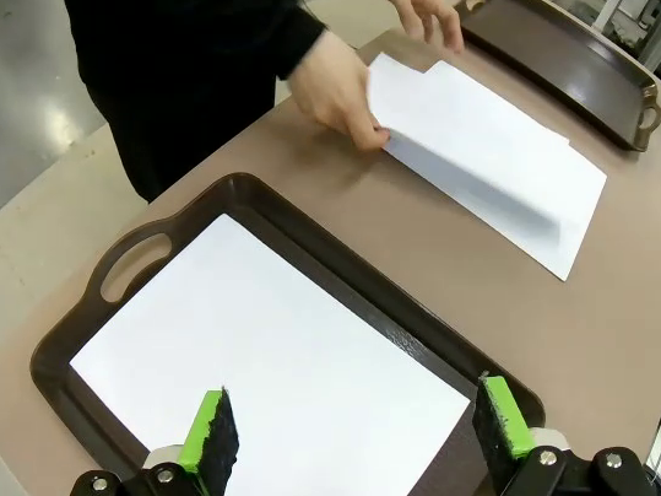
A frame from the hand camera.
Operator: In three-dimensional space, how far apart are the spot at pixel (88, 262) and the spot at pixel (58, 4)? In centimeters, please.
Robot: about 259.6cm
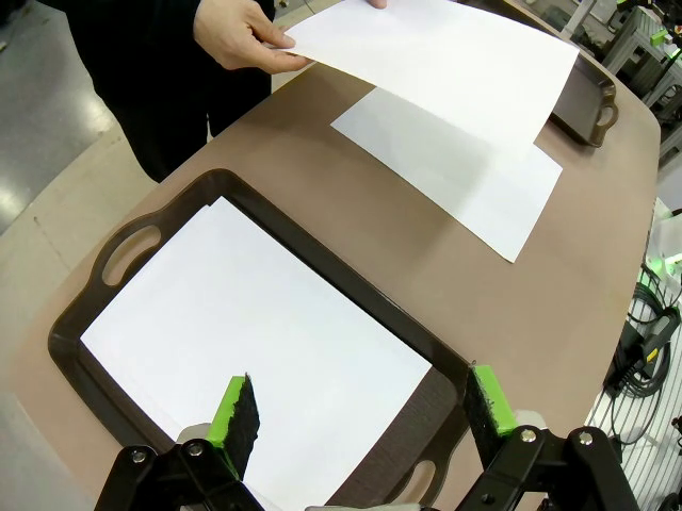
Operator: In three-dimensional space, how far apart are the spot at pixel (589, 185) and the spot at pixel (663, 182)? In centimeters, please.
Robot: about 178.4cm
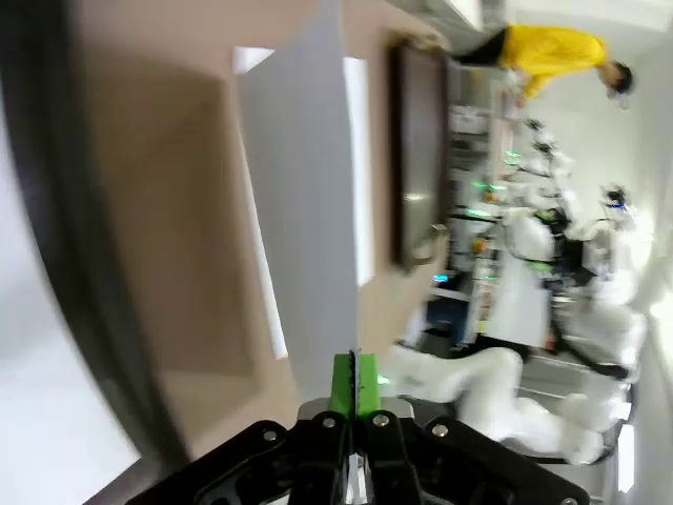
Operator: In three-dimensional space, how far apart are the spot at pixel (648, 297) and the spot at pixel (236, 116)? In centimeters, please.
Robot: about 393.9cm
